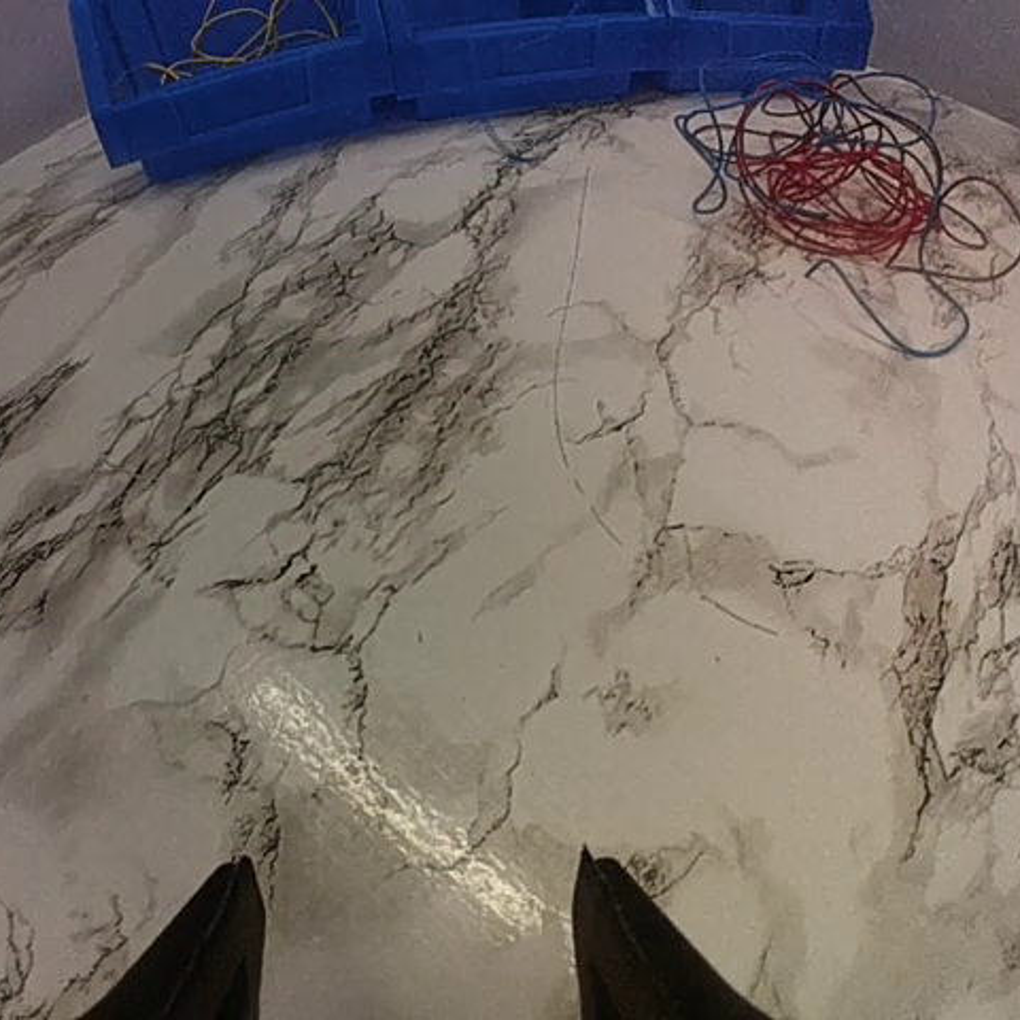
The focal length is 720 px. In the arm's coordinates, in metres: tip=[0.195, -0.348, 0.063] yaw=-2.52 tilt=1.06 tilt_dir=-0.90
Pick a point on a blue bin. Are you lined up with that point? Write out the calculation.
Blue bin: at (304, 94)
Where the gripper would land if lowered straight down: (444, 922)
Gap right in the picture ≈ -0.052 m
Gap up in the picture ≈ 0.348 m
Picture right, in the arm's axes = (cos(yaw), sin(yaw)) = (cos(-2.52), sin(-2.52)) = (-0.813, -0.582)
Picture up, in the arm's axes = (-sin(yaw), cos(yaw)) = (0.582, -0.813)
Move = gap right · picture right + gap up · picture up = -0.052 · (-0.813, -0.582) + 0.348 · (0.582, -0.813) = (0.245, -0.253) m
Goal = tip + move = (0.195, -0.348) + (0.245, -0.253) = (0.440, -0.601) m
Distance to move = √(0.245² + (-0.253)²) = 0.352 m
Lined up (within 0.02 m)? 0.352 ≥ 0.02, so no
